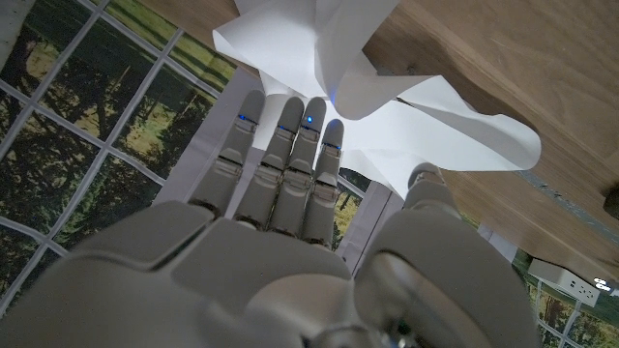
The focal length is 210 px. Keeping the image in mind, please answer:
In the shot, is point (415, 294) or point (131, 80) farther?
point (131, 80)

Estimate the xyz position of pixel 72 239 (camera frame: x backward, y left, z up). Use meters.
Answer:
(-0.420, 0.471, -0.104)

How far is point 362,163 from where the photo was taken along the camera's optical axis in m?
0.454

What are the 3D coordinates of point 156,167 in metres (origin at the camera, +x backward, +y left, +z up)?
(-0.436, 0.319, 0.026)

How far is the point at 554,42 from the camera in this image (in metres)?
0.134

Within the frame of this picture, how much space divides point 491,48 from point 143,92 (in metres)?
0.545

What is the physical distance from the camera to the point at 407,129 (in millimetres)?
271

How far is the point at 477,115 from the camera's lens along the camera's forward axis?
18.8cm

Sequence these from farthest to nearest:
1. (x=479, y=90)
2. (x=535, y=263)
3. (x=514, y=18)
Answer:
(x=535, y=263) > (x=479, y=90) > (x=514, y=18)

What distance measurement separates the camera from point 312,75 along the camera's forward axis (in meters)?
0.229

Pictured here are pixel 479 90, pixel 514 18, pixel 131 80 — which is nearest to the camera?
pixel 514 18

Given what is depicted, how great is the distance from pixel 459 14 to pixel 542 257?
2.377 ft

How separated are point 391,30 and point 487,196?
14.29 inches

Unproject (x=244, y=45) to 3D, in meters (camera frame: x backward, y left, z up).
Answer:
(-0.202, 0.065, 0.118)

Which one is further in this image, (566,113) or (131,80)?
(131,80)

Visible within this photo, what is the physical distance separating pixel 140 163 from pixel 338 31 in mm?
465

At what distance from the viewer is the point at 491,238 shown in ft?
1.937

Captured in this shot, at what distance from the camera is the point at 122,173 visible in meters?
0.430

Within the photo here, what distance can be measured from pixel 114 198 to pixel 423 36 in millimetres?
565

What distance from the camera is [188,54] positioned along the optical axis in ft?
1.433

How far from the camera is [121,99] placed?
42.0cm

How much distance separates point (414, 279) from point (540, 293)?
2.977 ft

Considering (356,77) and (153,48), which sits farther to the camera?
(153,48)
